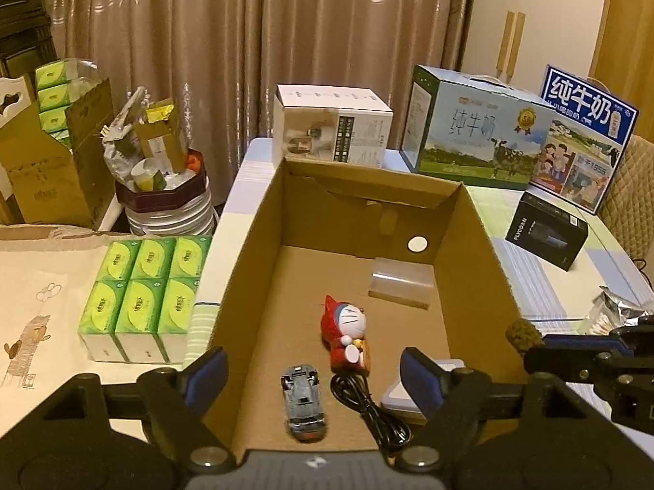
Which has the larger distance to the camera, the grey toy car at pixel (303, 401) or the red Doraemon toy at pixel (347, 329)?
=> The more distant is the red Doraemon toy.
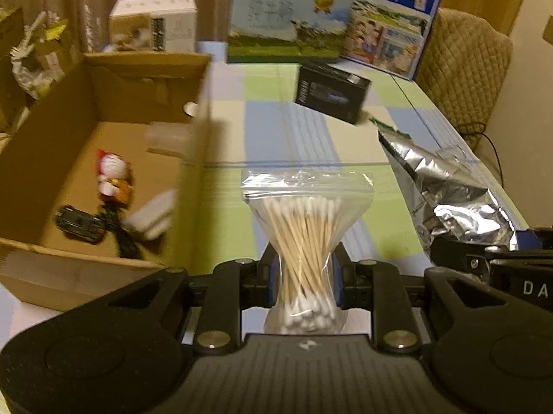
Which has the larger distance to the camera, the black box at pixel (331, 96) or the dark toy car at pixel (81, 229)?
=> The more distant is the black box.
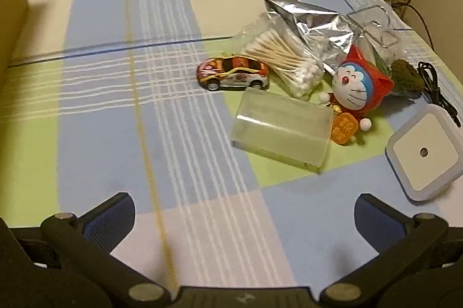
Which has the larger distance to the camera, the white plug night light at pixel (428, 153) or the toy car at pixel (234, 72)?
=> The more distant is the toy car.
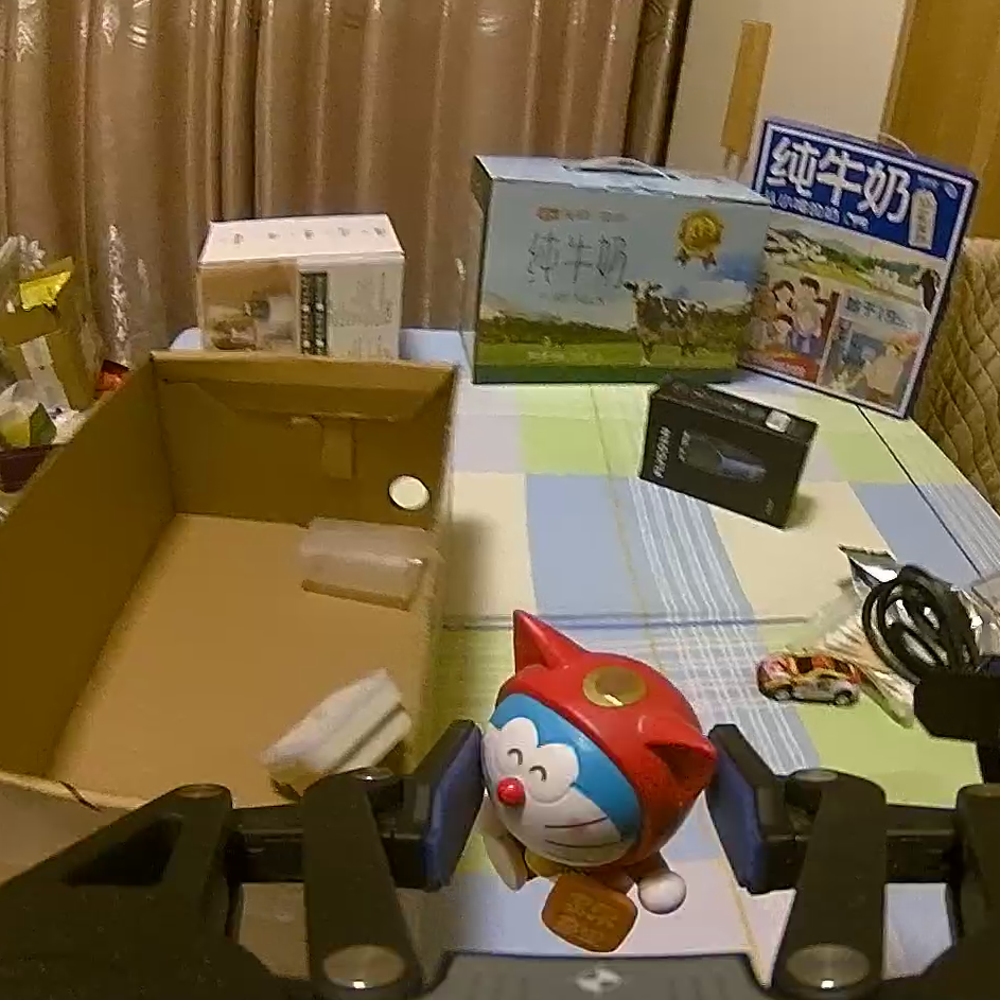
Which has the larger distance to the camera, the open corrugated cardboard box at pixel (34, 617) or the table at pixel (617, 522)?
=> The more distant is the table.
